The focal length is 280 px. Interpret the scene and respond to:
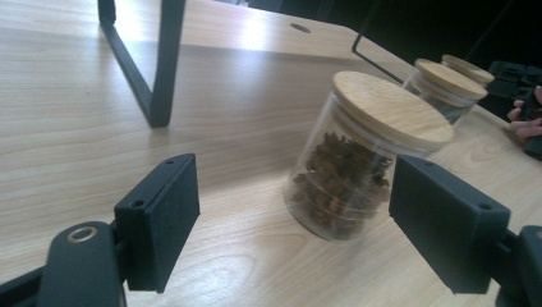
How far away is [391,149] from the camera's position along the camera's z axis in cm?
13.0

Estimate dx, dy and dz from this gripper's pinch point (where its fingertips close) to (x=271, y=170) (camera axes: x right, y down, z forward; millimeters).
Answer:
(-9, 5, 94)

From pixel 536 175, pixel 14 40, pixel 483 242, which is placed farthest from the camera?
pixel 536 175

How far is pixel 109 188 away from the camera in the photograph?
0.500 feet

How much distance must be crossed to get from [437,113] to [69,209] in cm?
20.3

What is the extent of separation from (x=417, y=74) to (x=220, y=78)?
19.5cm

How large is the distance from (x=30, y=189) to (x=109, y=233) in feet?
0.376

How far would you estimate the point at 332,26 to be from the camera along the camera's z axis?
2.343ft

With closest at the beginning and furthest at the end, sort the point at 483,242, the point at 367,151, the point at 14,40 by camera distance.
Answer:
the point at 483,242
the point at 367,151
the point at 14,40

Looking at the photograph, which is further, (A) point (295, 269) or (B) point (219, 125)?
(B) point (219, 125)

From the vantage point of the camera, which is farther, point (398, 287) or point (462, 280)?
point (398, 287)

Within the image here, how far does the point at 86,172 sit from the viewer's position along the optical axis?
156 millimetres

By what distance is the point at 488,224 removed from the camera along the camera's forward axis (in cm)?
6.3

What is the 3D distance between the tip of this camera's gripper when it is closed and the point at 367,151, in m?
0.044

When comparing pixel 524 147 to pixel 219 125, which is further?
pixel 524 147

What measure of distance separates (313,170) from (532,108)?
19.00 inches

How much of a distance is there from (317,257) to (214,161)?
0.093 m

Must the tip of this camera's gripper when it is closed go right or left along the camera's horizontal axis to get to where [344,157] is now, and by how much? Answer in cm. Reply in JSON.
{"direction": "right", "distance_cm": 2.8}

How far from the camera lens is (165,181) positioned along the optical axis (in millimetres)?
76

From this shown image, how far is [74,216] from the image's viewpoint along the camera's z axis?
0.135 metres

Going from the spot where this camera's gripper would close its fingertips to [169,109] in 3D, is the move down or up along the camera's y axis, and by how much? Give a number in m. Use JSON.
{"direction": "up", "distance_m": 0.039}

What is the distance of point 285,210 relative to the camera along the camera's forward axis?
182mm

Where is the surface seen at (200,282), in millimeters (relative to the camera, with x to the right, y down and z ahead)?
(-34, 61, 131)

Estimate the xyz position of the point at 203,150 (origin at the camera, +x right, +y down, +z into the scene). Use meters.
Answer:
(-0.049, -0.002, 0.201)

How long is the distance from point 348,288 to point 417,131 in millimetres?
92

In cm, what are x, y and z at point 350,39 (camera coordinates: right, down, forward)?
(19.2, -27.6, 66.6)

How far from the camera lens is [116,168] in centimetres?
16.4
